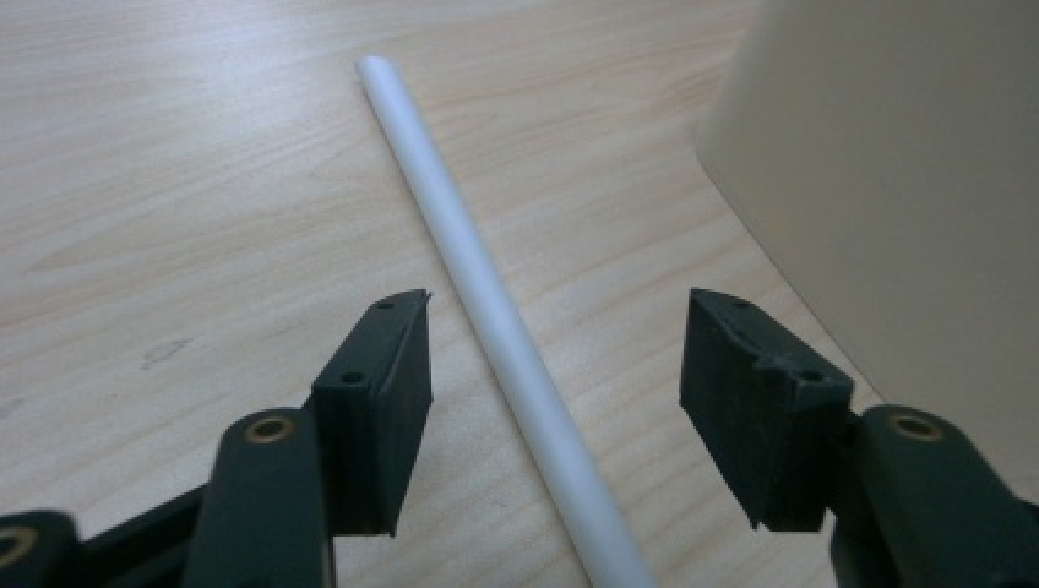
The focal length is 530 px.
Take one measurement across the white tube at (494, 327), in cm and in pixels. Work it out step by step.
Physical span ≈ 1.2 cm
Edges: (479, 335), (519, 316)
Apparent span = √((519 − 479)² + (335 − 316)²) = 44 px
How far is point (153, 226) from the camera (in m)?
0.145
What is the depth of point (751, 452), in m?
0.077
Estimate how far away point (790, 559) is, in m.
0.125
